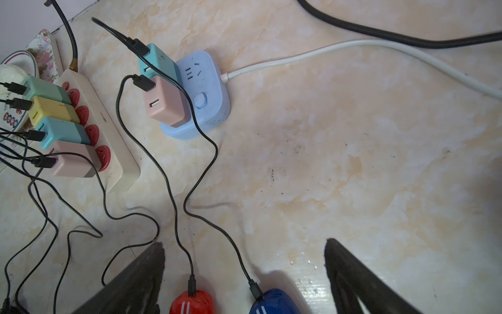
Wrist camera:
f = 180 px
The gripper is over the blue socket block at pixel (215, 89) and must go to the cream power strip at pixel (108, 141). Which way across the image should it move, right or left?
left

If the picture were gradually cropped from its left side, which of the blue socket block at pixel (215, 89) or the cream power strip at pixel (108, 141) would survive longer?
the blue socket block

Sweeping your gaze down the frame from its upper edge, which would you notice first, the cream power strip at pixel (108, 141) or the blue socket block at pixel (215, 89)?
the blue socket block

